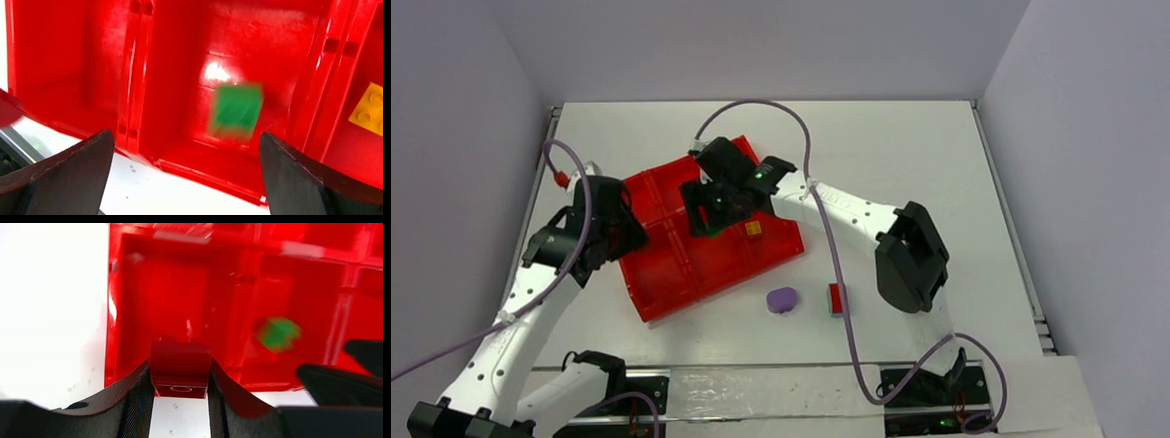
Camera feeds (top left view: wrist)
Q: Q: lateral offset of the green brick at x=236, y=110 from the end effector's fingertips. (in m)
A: right 0.036
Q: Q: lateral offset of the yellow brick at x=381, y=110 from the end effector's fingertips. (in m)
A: right 0.137
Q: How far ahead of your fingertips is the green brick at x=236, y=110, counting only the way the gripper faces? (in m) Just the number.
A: 0.056
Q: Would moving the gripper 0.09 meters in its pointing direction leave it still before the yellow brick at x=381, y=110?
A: no
